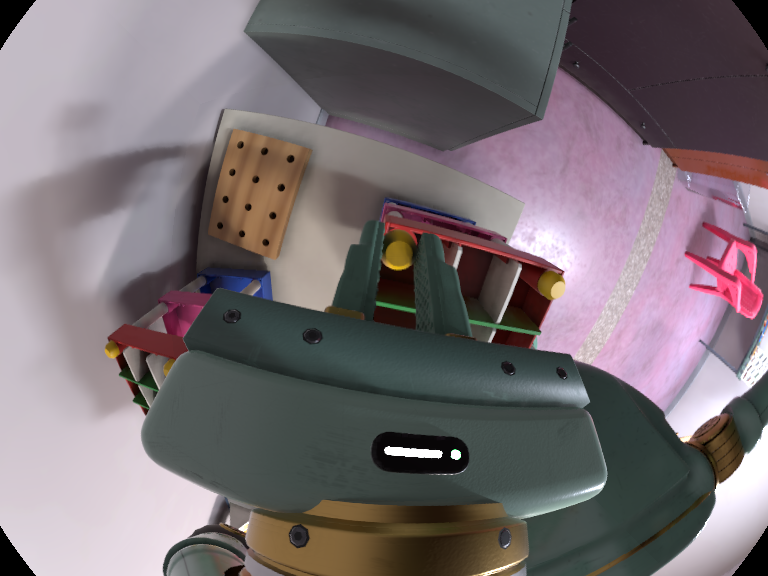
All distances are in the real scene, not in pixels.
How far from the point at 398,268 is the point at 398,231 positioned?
0.067 feet

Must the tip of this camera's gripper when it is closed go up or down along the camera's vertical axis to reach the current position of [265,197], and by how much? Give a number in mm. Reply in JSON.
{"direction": "up", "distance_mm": 126}

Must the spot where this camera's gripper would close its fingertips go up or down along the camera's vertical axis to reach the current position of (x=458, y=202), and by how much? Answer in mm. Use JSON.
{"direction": "up", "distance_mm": 120}

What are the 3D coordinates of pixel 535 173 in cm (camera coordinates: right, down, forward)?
(72.8, -55.1, 109.0)

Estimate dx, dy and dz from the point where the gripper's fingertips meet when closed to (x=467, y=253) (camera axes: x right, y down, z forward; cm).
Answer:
(6.1, -0.3, 6.9)

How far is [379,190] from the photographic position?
429 millimetres

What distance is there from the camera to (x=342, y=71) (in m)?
0.457

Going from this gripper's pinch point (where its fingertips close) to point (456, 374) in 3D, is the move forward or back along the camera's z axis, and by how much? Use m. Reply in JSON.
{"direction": "back", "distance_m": 0.090}

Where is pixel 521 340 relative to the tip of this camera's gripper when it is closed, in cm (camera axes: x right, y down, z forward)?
(11.9, 7.4, 7.8)

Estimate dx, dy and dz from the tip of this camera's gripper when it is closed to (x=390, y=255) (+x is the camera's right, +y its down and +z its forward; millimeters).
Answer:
(-5, 9, -7)

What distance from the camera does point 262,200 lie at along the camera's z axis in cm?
41.2

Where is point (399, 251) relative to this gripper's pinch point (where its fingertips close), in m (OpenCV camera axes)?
(-0.001, 0.006, -0.008)

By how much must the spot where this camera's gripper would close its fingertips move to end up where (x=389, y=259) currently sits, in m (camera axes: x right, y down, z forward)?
(-0.006, 0.011, -0.007)

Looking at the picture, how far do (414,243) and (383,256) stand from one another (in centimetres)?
1.8

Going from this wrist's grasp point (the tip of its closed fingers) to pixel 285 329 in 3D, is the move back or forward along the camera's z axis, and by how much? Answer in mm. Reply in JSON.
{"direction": "back", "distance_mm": 91}

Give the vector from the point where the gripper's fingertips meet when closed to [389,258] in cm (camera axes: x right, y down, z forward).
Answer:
(-0.6, 1.0, -0.7)

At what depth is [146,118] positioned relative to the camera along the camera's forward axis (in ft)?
0.701

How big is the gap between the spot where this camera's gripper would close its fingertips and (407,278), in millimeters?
81

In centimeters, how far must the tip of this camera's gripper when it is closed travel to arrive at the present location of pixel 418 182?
31.5

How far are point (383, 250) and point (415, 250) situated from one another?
0.017 meters
